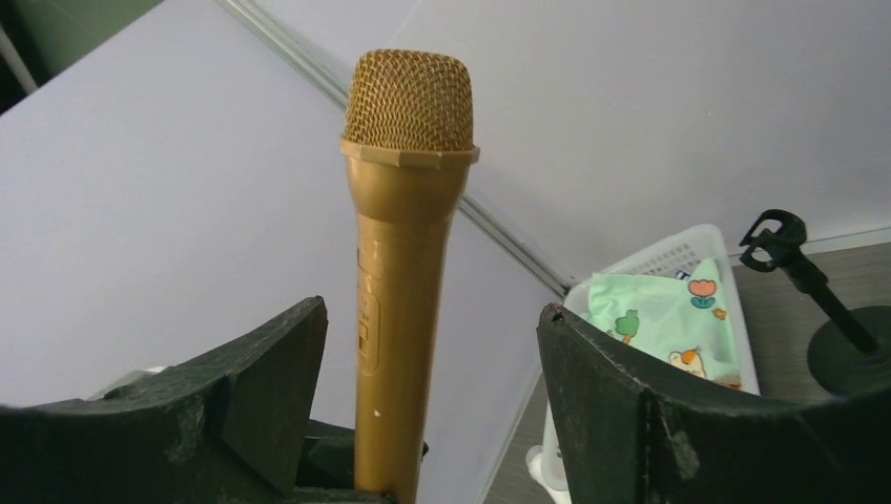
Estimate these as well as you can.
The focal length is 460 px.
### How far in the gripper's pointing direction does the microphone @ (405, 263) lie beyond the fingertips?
Roughly 1.8 cm.

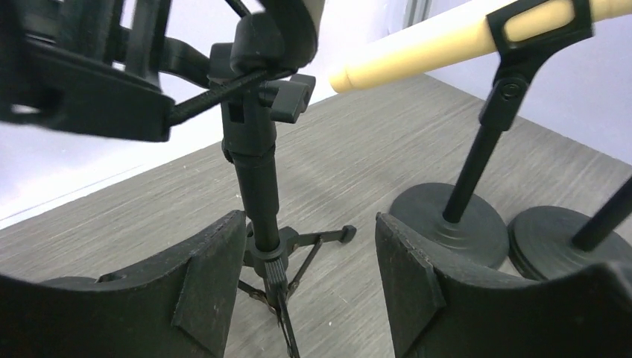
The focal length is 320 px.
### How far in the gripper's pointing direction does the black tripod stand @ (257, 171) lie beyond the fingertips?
Roughly 1.5 cm.

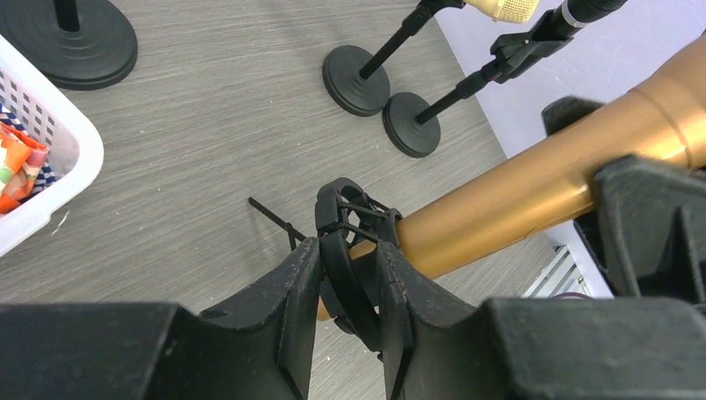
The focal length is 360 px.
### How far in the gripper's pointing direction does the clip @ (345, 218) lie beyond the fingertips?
Roughly 1.4 cm.

